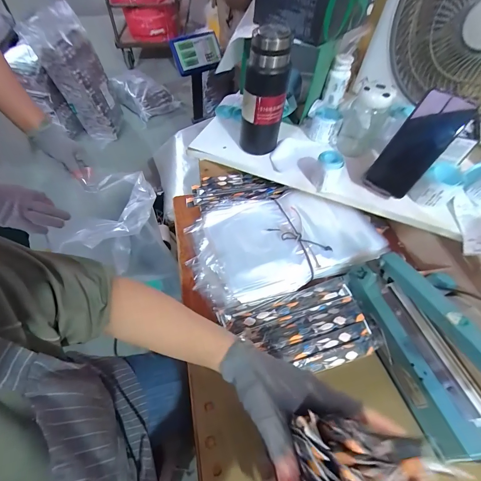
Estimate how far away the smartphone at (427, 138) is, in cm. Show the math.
Edge pixels: (459, 97), (375, 191)
Physical size across the view ≈ 21.3 cm
Size in the image = sqrt((459 - 375)^2 + (191 - 97)^2) = 126 px
Focal length ≈ 280 px
Depth = focal length * physical size / size in the image = 280 * 21.3 / 126 = 47.3 cm
